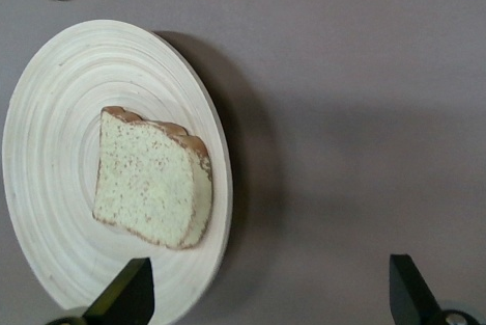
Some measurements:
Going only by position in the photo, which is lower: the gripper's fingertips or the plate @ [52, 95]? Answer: The gripper's fingertips
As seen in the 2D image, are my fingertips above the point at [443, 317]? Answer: Yep
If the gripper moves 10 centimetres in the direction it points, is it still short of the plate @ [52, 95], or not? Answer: Yep
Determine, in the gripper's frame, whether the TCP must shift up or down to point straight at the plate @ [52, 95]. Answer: Up
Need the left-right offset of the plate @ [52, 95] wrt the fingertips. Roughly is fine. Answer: Left: 0.25 metres
